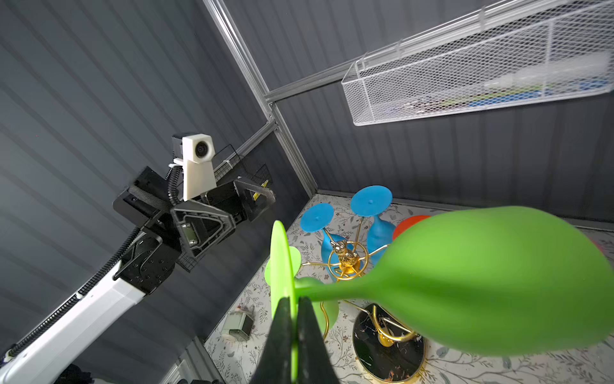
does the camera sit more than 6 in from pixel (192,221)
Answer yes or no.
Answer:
Yes.
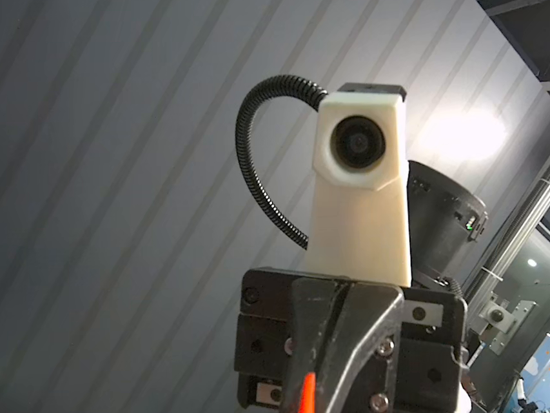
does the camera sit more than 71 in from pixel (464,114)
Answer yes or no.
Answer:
No.
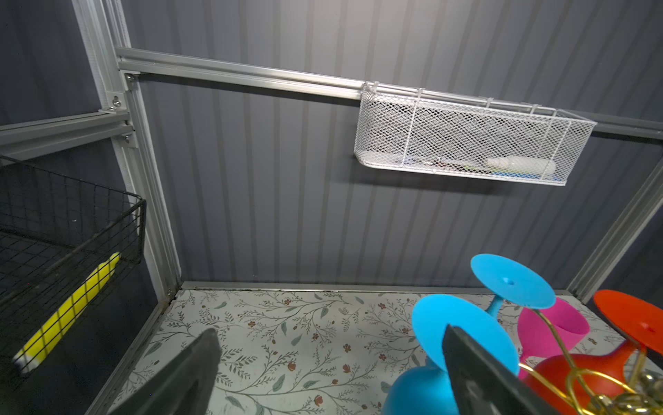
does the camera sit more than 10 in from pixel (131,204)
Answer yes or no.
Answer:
Yes.
